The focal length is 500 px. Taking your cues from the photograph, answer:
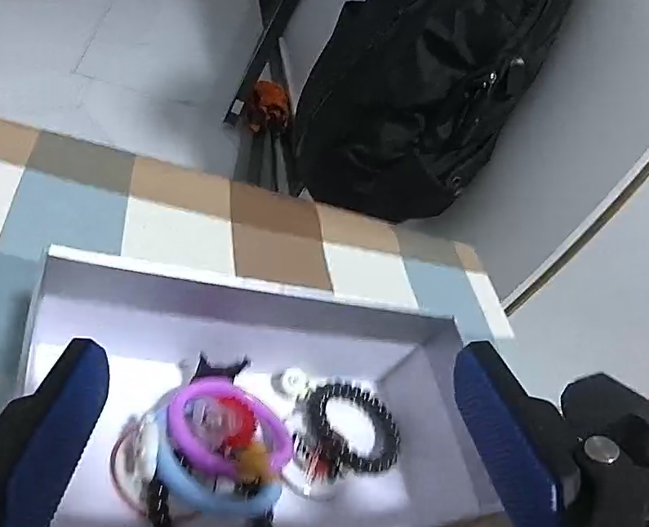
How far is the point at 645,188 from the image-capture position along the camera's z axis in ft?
1.35

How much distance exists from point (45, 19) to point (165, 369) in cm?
130.1

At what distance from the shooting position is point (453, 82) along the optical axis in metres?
0.46

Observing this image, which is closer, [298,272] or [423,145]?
[298,272]

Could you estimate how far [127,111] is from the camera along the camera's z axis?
1.01m

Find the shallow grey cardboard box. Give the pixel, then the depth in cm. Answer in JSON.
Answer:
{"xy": [199, 291], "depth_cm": 18.1}

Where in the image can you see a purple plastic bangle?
[220,426]

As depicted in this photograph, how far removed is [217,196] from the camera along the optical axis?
1.015 ft

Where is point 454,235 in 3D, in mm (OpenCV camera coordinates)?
(158, -32, 599)

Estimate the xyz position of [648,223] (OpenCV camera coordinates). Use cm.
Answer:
(34.6, -3.4, 45.5)

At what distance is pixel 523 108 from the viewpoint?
1.707 ft

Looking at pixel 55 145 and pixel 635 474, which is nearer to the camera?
pixel 635 474

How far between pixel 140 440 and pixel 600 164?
443 millimetres

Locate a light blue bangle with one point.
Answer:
[199, 491]

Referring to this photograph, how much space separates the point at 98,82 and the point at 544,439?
1.19 metres

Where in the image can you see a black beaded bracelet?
(354,430)

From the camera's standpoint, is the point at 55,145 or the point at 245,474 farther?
the point at 55,145

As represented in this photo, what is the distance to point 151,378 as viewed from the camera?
0.20 m

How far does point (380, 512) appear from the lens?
21.2 centimetres

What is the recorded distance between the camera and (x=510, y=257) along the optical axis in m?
0.51

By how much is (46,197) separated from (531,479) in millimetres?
256
